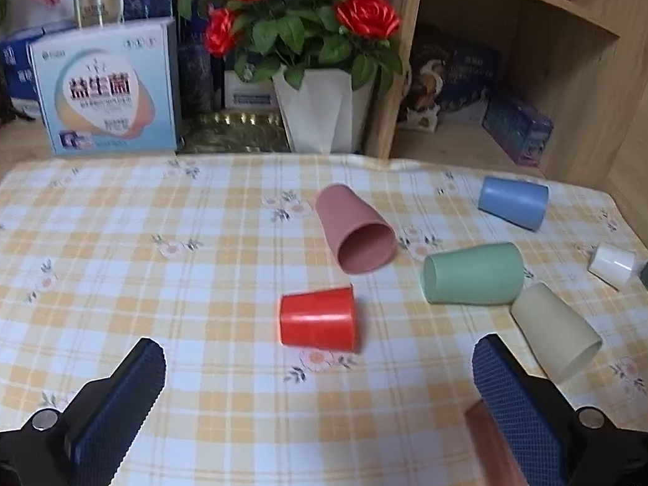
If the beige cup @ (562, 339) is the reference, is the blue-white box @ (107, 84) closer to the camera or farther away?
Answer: farther
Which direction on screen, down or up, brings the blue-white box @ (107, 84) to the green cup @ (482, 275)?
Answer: down
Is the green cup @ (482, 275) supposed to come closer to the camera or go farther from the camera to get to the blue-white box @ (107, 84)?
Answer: farther
